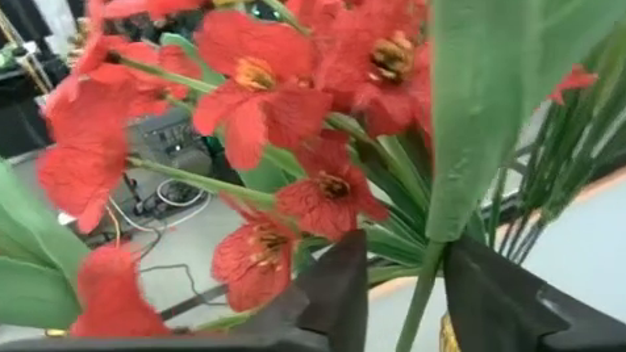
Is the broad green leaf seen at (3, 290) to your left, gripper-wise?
yes

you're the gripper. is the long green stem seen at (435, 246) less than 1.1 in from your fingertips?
yes

